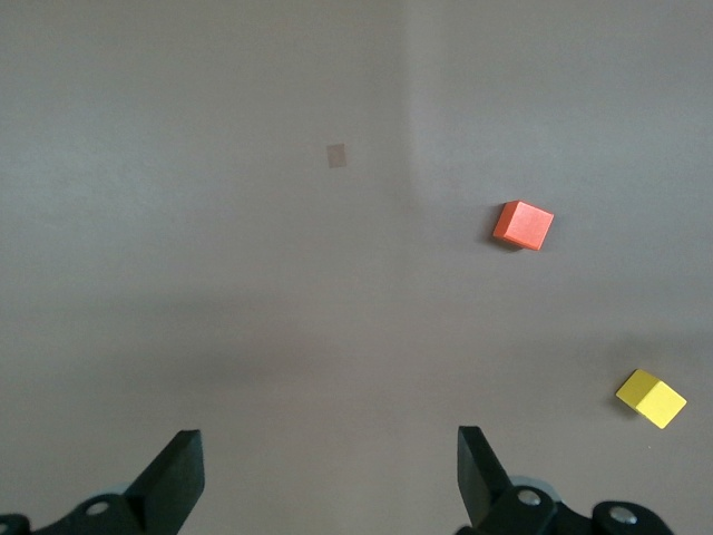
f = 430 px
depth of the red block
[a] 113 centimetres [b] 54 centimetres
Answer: [b] 54 centimetres
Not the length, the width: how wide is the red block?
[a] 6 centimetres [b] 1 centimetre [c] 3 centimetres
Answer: [a] 6 centimetres
